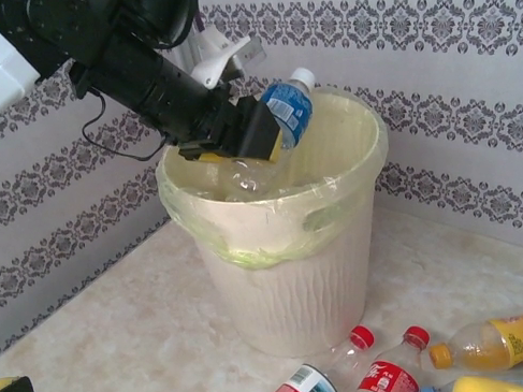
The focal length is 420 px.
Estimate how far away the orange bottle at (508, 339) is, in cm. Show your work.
True size: about 5.6 cm
Opposite edges: (503, 318), (514, 364)
Size in the image = sqrt((514 - 503)^2 + (364 - 318)^2) = 47 px
Depth = focal length * true size / size in the image = 420 * 5.6 / 47 = 50.0 cm
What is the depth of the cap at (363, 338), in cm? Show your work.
True size: about 3.4 cm
Opposite edges: (353, 328), (371, 346)
Size in the image = sqrt((371 - 353)^2 + (346 - 328)^2) = 25 px
Depth = focal length * true size / size in the image = 420 * 3.4 / 25 = 57.1 cm
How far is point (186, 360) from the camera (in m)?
0.65
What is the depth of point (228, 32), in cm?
82.0
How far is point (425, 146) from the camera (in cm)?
69.7
